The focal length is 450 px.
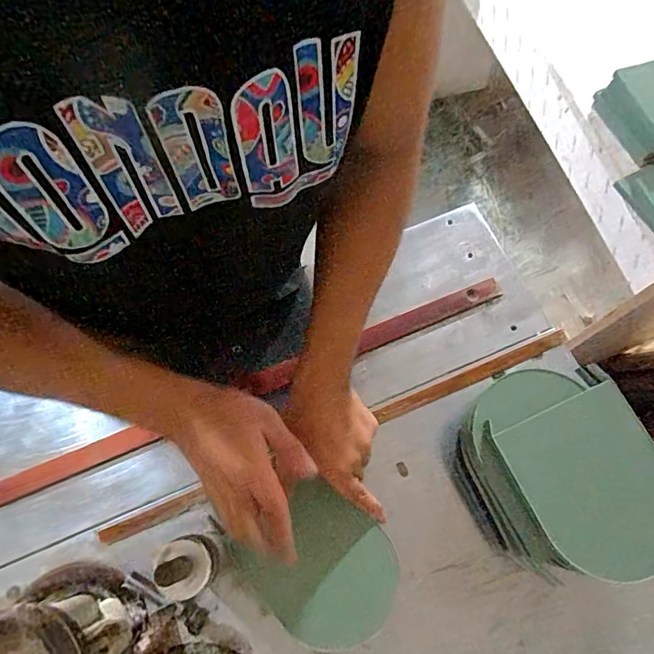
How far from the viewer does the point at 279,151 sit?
28.5 centimetres

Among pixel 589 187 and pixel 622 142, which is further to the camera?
pixel 589 187

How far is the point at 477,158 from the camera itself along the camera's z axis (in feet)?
5.71

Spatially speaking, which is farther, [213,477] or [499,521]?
[499,521]

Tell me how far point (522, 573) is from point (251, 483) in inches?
12.92

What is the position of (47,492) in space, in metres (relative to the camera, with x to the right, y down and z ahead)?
(-0.330, 0.198, 0.536)

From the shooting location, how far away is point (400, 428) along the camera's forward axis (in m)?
0.56

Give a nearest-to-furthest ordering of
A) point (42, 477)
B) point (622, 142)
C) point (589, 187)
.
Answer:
point (42, 477) → point (622, 142) → point (589, 187)

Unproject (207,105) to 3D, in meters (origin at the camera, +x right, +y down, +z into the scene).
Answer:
(-0.062, -0.115, 0.247)

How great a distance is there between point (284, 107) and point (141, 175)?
95mm

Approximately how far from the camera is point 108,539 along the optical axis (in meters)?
0.51

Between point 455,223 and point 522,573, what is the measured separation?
464 mm

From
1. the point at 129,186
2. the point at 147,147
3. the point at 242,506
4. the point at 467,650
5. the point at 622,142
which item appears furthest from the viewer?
the point at 622,142

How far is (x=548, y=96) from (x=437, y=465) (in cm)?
107.5

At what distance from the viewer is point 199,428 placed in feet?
1.43

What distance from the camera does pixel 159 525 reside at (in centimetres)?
52.1

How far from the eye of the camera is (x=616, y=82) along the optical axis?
760mm

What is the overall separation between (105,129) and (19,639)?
1.346 feet

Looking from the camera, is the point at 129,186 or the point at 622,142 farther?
the point at 622,142

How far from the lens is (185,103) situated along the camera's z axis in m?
0.24

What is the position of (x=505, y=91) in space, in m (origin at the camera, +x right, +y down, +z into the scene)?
(0.665, -0.868, 1.712)

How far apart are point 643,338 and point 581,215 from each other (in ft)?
1.59

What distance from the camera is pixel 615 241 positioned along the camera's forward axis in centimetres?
106.8
